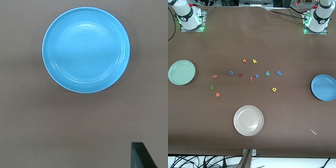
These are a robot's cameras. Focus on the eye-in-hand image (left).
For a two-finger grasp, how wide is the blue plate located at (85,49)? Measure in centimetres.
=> about 19.7 cm
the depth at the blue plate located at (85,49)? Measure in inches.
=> about 21.6 in
